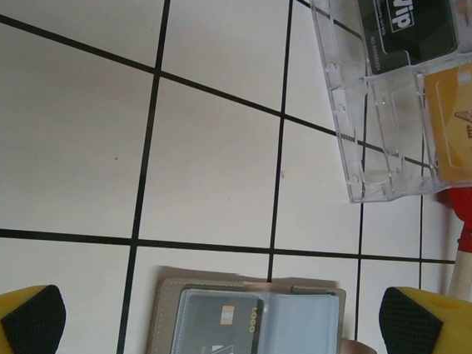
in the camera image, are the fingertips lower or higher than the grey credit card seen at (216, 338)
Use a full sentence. In the camera image, the fingertips appear higher than the grey credit card seen at (216, 338).
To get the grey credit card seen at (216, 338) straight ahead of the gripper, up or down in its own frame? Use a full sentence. To aim directly at the grey credit card seen at (216, 338), the end effector must shift, in its own frame, down.
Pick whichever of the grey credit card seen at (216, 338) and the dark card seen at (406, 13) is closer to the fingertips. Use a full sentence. The jaws are nearer to one of the grey credit card seen at (216, 338) and the dark card seen at (406, 13), namely the grey credit card.
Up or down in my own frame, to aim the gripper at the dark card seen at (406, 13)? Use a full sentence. In the gripper's own frame, pointing straight at the dark card seen at (406, 13) requires the gripper to move up.
